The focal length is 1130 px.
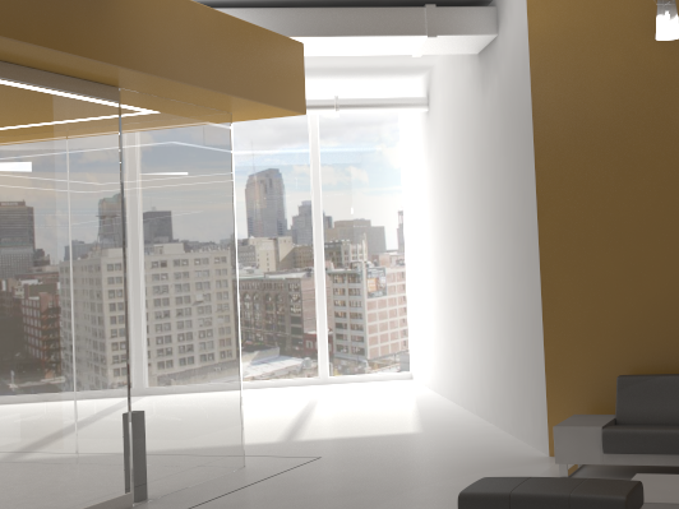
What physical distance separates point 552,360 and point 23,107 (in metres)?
5.06

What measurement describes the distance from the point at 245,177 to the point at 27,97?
1001cm

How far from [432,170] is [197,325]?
255 inches

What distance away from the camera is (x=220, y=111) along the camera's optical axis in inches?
411

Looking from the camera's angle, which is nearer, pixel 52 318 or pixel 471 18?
pixel 52 318

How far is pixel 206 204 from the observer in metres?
10.1

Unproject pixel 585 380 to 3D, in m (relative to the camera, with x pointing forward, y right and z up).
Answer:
(10.06, 2.20, -1.13)

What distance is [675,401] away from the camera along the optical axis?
929 centimetres

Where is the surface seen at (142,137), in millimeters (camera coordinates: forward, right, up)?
(9300, -1595, 956)

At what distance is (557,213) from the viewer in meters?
10.2

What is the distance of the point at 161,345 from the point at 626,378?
12.8ft

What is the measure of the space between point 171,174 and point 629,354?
428 centimetres

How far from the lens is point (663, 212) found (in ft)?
32.0

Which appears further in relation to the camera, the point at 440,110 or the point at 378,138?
the point at 378,138

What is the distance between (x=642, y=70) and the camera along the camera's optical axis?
983cm

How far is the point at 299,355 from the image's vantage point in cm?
1809

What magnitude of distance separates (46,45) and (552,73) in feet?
15.4

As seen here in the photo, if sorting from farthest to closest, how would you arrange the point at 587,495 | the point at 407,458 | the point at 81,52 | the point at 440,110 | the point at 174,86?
1. the point at 440,110
2. the point at 407,458
3. the point at 174,86
4. the point at 81,52
5. the point at 587,495

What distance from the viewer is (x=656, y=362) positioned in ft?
32.1

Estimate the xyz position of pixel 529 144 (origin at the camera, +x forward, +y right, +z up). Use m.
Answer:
(10.41, 1.76, 1.02)

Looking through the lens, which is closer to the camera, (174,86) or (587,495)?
(587,495)

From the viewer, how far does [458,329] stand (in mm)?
14194

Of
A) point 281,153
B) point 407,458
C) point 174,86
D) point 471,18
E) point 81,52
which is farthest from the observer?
point 281,153
